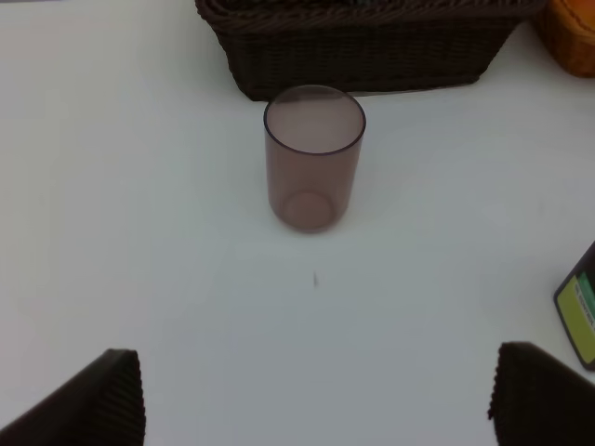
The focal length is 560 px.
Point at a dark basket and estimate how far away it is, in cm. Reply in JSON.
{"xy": [348, 45], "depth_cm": 47.4}
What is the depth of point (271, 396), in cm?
35.5
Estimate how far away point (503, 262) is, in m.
0.427
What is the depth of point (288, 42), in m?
0.460
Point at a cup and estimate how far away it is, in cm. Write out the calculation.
Position in the image: (314, 123)
Edges: (315, 85), (315, 230)
Apparent size = 230 - 85 = 145 px
Physical size ≈ 10.6 cm
Distance from the camera = focal length × physical size / apparent size = 560 × 10.6 / 145 = 40.9 cm
